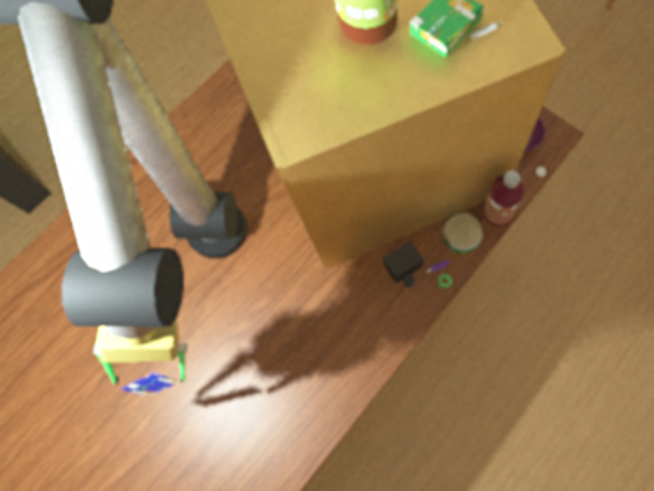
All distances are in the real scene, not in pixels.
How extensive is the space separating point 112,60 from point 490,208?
77.8 cm

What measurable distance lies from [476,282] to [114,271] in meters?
1.392

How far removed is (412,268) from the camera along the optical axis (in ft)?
4.188

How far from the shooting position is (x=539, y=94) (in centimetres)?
93.5

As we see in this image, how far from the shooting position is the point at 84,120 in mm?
735

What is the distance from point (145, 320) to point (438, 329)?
4.233 ft

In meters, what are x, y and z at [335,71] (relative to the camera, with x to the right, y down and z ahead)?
(0.013, -0.251, 0.872)

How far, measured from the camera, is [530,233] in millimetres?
1970

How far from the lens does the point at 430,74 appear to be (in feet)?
2.798

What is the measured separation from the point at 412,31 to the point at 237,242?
0.658 metres

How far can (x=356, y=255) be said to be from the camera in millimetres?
1335

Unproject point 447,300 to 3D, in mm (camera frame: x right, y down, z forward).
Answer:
(258, 118, 1295)

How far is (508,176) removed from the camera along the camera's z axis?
1.152 m

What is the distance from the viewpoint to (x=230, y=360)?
51.89 inches

